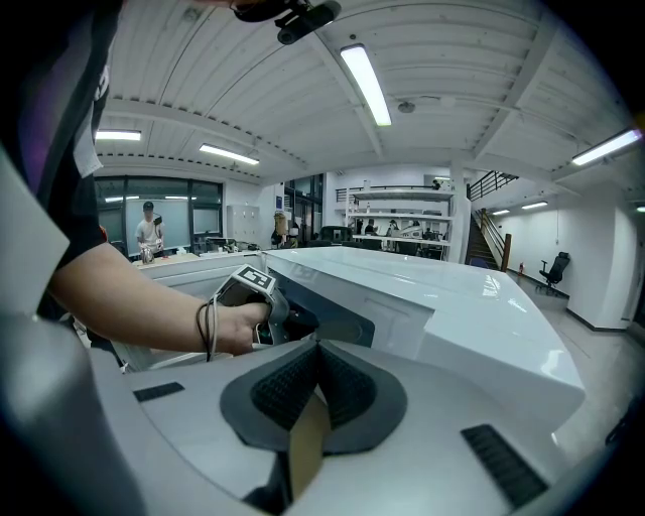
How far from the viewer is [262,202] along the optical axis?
174.07 inches

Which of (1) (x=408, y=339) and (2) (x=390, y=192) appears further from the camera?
(2) (x=390, y=192)

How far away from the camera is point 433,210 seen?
2.57 metres

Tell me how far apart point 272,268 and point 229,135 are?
2.94 meters

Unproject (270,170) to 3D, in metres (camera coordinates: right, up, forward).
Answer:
(-1.354, 2.544, 3.654)

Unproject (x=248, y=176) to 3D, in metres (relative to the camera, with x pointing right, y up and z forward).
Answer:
(-2.115, 2.574, 3.878)

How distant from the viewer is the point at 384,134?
2089mm

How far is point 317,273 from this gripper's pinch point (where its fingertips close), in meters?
0.09

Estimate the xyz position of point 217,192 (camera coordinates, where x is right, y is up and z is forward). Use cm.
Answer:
(-292.1, 202.4, 360.4)

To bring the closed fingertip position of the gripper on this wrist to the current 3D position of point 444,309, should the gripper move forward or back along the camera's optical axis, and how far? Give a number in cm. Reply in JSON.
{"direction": "back", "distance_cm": 2.3}

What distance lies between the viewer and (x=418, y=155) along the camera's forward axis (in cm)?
234.5

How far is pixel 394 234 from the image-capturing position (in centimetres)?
276.4

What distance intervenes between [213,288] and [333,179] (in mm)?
5486

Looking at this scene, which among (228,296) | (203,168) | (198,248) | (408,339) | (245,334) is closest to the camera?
(408,339)

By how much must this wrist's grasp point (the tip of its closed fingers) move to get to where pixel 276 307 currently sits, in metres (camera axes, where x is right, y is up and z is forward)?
(-0.054, -0.008, 0.098)

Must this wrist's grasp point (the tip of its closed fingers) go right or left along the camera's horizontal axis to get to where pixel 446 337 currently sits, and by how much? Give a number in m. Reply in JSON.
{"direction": "right", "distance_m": 0.071}

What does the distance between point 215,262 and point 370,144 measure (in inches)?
135.21

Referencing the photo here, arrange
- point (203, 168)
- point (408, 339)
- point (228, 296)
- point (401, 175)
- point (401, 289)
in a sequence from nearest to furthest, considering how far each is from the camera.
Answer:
point (408, 339), point (401, 289), point (228, 296), point (203, 168), point (401, 175)

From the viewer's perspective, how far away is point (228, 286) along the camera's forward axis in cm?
20.5

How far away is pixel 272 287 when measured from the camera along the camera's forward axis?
0.23m

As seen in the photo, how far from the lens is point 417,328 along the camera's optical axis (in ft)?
0.31

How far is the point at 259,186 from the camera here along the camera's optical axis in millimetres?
4282

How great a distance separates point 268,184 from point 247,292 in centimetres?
480.5

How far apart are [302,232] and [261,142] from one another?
10.355 ft

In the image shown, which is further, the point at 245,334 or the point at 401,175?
the point at 401,175

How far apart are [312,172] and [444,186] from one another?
9.643ft

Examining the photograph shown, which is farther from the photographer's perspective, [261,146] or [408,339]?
[261,146]
